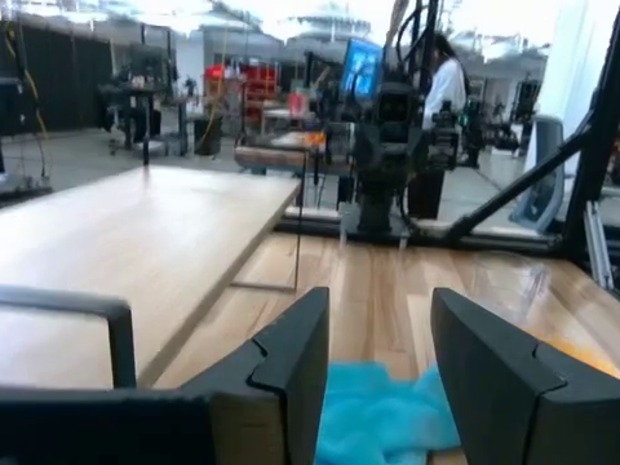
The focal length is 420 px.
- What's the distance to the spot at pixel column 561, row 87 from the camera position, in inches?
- 129.9 in, roughly.
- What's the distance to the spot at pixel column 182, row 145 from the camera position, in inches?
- 186.2 in, roughly.
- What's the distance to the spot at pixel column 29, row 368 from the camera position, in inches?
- 6.6 in, roughly.
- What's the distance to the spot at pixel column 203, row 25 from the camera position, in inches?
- 175.1 in, roughly.
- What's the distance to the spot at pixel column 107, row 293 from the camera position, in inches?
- 9.0 in, roughly.
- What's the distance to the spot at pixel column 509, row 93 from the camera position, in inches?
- 158.2 in, roughly.
